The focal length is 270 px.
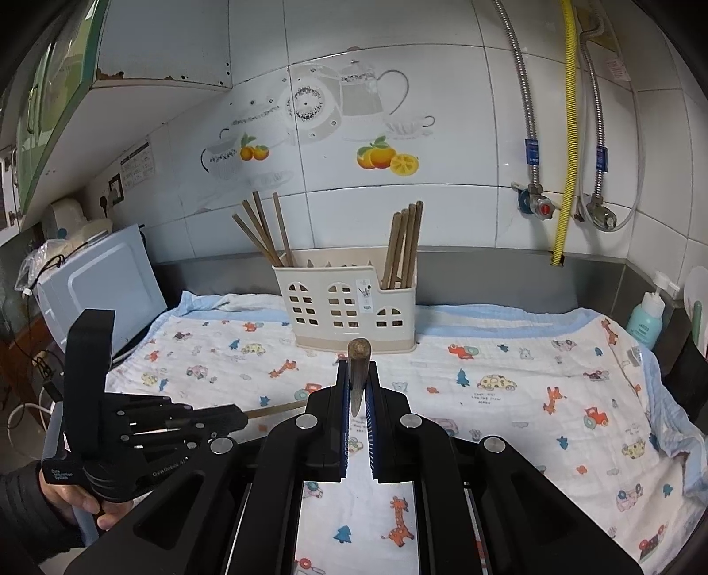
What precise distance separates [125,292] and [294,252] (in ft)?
1.472

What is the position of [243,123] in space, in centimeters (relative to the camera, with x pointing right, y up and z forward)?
(-20.8, 33.5, 40.4)

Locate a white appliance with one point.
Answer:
[98,283]

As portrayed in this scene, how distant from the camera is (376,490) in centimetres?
22.0

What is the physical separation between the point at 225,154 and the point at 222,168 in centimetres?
3.0

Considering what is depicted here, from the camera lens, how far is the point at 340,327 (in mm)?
391

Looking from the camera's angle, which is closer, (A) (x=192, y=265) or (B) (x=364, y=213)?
(B) (x=364, y=213)

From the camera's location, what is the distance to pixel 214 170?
0.466 metres

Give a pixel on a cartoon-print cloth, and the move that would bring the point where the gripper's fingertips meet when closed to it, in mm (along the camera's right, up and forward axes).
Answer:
[531,398], offset (227, -88, 148)

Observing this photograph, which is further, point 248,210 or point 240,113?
point 240,113

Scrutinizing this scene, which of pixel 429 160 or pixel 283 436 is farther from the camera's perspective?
pixel 429 160

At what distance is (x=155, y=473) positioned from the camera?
10.1 centimetres

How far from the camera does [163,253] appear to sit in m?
0.618

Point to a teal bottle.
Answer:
(644, 321)

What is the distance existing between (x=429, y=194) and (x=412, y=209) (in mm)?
210

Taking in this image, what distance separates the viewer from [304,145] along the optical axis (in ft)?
1.349

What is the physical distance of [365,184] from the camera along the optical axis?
427 millimetres

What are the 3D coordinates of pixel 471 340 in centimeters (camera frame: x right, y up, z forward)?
(18.6, -6.2, 39.7)

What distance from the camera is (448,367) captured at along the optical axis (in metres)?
0.355

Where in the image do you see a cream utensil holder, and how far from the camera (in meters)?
(350,305), 0.367 meters

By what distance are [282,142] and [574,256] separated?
56.6cm
